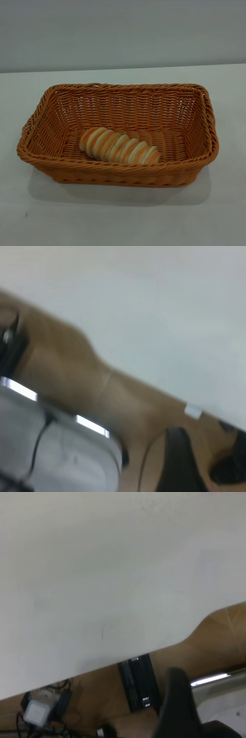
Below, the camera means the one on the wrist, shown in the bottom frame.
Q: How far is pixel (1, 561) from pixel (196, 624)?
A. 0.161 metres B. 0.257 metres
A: B. 0.257 metres
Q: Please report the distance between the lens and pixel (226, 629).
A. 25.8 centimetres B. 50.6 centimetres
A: B. 50.6 centimetres
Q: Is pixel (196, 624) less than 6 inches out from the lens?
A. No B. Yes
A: A. No
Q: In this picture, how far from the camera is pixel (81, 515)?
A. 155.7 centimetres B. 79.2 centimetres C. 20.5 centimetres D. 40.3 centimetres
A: D. 40.3 centimetres
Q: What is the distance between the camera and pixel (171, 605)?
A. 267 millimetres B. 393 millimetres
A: B. 393 millimetres
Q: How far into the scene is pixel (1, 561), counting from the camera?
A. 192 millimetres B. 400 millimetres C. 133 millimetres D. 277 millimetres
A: B. 400 millimetres
